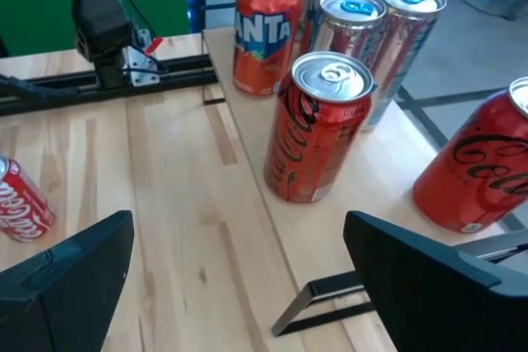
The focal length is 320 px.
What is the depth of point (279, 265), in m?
0.409
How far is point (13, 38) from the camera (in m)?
1.411
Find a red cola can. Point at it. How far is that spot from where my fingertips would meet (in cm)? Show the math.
Where the fingertips would meet: pixel (248, 227), depth ≈ 10.9 cm
Red cola can: pixel (324, 94), depth ≈ 20.2 cm
Ahead = object depth − fingertip depth = 20.2 − 10.9 = 9.3 cm
Right of the fingertips ≈ 5.7 cm
Down from the fingertips ≈ -6.8 cm
Distance = √(ahead² + right² + down²) = √(9.3² + 5.7² + (-6.8)²) = 12.9 cm
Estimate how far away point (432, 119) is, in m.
1.737
